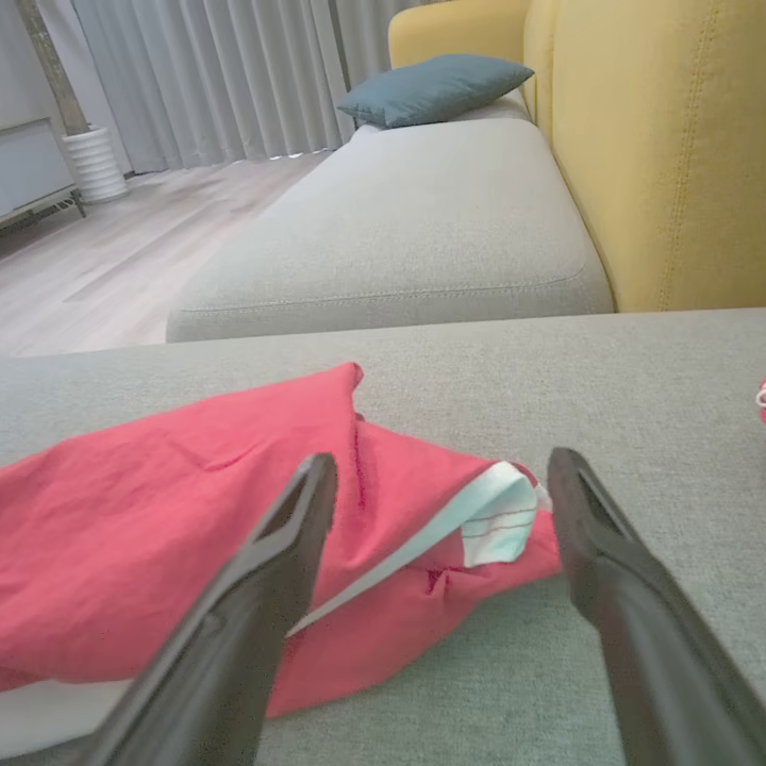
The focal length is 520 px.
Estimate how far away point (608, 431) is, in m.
0.284
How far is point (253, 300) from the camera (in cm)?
62.9
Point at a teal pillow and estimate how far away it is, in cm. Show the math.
Location: (427, 92)
Opposite edges: (348, 114), (522, 66)
Span in pixels = √((522 − 348)² + (114 − 66)²) = 180 px
Real span ≈ 54.9 cm
Depth = focal length × real span / span in pixels = 520 × 54.9 / 180 = 158.6 cm
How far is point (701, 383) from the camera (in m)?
0.313
